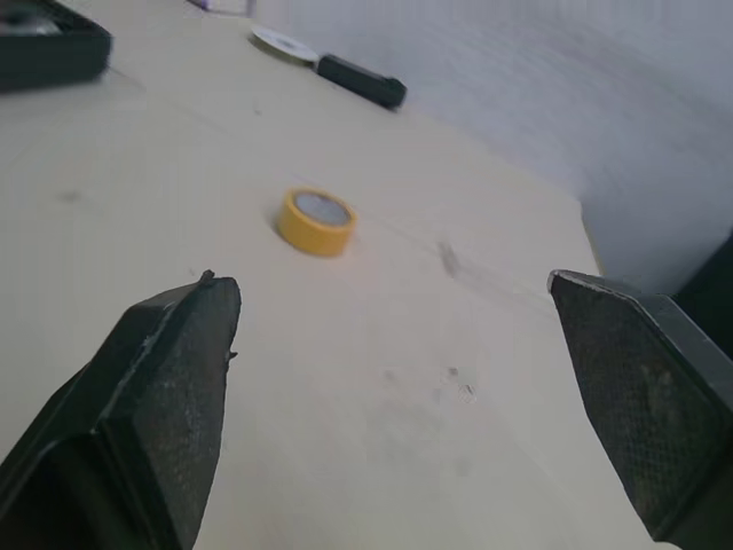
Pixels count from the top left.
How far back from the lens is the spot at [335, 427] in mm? 169
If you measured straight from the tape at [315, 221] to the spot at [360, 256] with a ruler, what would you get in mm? 39
